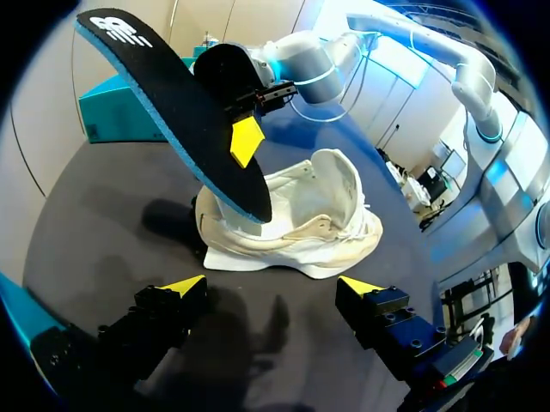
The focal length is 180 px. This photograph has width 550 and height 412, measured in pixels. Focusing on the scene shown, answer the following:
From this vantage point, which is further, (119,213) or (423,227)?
(423,227)

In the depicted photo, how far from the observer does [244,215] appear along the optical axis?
0.422 ft

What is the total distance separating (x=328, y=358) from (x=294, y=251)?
0.547 ft

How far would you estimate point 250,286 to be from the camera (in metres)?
0.218

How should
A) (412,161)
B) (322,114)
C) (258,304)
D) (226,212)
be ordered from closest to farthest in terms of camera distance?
(226,212)
(258,304)
(322,114)
(412,161)

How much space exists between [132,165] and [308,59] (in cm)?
38.3

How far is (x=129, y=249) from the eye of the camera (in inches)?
7.54

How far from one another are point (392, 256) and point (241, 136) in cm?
36.0

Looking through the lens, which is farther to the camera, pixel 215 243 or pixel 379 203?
pixel 379 203

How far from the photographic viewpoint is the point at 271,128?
0.464 metres

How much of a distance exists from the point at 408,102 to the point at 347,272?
8.270 feet

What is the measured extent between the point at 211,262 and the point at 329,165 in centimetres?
17.3

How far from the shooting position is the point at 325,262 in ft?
0.728

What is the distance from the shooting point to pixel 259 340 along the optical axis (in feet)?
0.585

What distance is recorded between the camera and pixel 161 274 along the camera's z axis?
0.628 feet

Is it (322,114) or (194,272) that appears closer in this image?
(194,272)

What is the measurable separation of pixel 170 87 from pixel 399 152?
9.577ft

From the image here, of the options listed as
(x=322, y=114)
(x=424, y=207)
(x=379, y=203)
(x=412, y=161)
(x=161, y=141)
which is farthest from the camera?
(x=412, y=161)

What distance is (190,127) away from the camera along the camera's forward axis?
8.7 cm

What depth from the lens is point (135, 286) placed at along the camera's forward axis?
6.63 inches

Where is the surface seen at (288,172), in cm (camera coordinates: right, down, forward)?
(1.7, -4.3, 20.6)

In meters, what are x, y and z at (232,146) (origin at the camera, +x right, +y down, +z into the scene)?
(-0.031, -0.049, 0.131)

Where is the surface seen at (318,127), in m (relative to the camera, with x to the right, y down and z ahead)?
(0.152, -0.279, 0.554)
